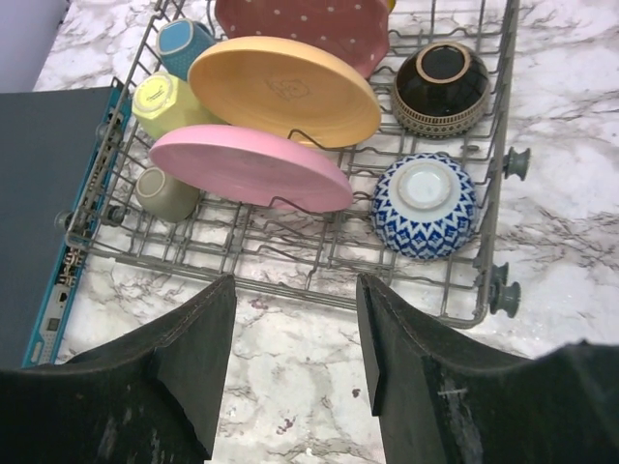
(1) To push the blue-patterned bowl at pixel x=426, y=207 off the farther of the photo's left and right edges, which side of it do I poke, right or left?
Solution: right
(2) Which side of the image centre is crowded by the dark brown bowl at pixel x=442, y=89, left or right?
Solution: right
